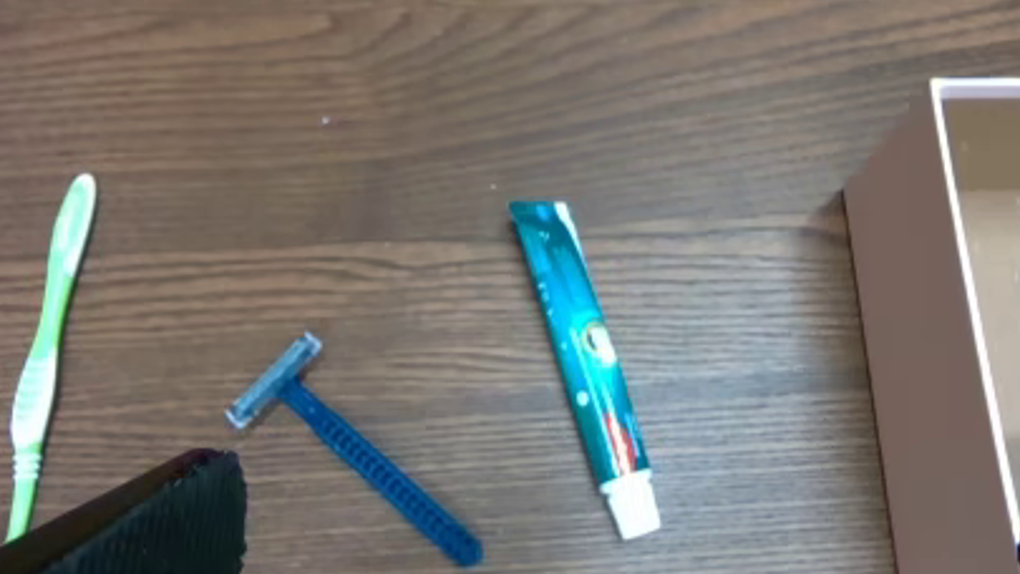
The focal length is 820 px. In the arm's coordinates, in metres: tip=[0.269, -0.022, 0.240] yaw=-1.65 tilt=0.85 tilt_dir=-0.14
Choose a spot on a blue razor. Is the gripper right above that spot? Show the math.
Blue razor: at (283, 386)
Where the gripper would land: (576, 532)
Offset right in the image ~ -0.121 m
Offset up in the image ~ 0.054 m
Image right, in the arm's axes = (cos(yaw), sin(yaw)) = (cos(-1.65), sin(-1.65)) = (-0.079, -0.997)
Image up, in the arm's axes = (-sin(yaw), cos(yaw)) = (0.997, -0.079)
Move = offset right * image right + offset up * image up = -0.121 * (-0.079, -0.997) + 0.054 * (0.997, -0.079) = (0.063, 0.116) m
Target = tip + move = (0.269, -0.022) + (0.063, 0.116) = (0.332, 0.094) m
Distance to move = sqrt(0.063**2 + 0.116**2) = 0.132 m
Lined up (within 0.02 m)? 0.132 >= 0.02, so no
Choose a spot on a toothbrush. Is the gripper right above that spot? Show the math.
Toothbrush: at (36, 386)
Where the gripper would land: (576, 532)
Offset right in the image ~ -0.220 m
Offset up in the image ~ 0.051 m
Image right, in the arm's axes = (cos(yaw), sin(yaw)) = (cos(-1.65), sin(-1.65)) = (-0.079, -0.997)
Image up, in the arm's axes = (-sin(yaw), cos(yaw)) = (0.997, -0.079)
Move = offset right * image right + offset up * image up = -0.220 * (-0.079, -0.997) + 0.051 * (0.997, -0.079) = (0.068, 0.215) m
Target = tip + move = (0.269, -0.022) + (0.068, 0.215) = (0.337, 0.193) m
Distance to move = sqrt(0.068**2 + 0.215**2) = 0.225 m
Lined up (within 0.02 m)? 0.225 >= 0.02, so no
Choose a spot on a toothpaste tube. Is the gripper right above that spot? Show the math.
Toothpaste tube: at (590, 371)
Where the gripper would land: (576, 532)
Offset right in the image ~ 0.003 m
Offset up in the image ~ 0.060 m
Image right, in the arm's axes = (cos(yaw), sin(yaw)) = (cos(-1.65), sin(-1.65)) = (-0.079, -0.997)
Image up, in the arm's axes = (-sin(yaw), cos(yaw)) = (0.997, -0.079)
Move = offset right * image right + offset up * image up = 0.003 * (-0.079, -0.997) + 0.060 * (0.997, -0.079) = (0.060, -0.008) m
Target = tip + move = (0.269, -0.022) + (0.060, -0.008) = (0.329, -0.030) m
Distance to move = sqrt(0.060**2 + (-0.008)**2) = 0.061 m
Lined up (within 0.02 m)? 0.061 >= 0.02, so no
